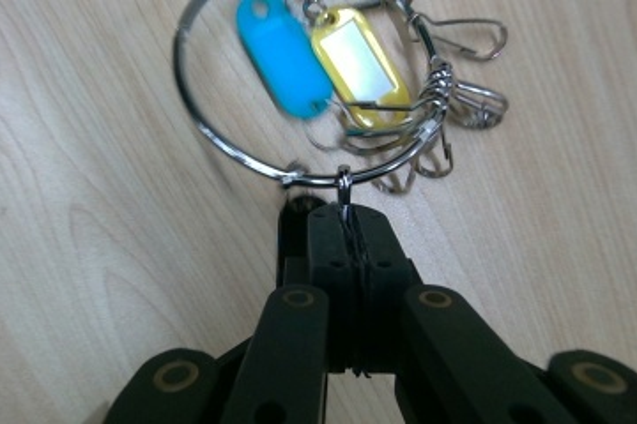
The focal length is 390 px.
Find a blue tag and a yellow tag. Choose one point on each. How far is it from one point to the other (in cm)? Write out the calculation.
Blue tag: pixel (271, 30), depth ≈ 13.5 cm
Yellow tag: pixel (367, 80), depth ≈ 14.0 cm
Difference in the image plane ≈ 3.8 cm
Depth difference = 14.0 − 13.5 = 0.5 cm
Distance = √(difference in the image plane² + depth difference²) = √(3.8² + 0.5²) = 3.8 cm
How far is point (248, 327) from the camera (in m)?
0.15
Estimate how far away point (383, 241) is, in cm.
8.9
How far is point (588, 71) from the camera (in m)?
0.14
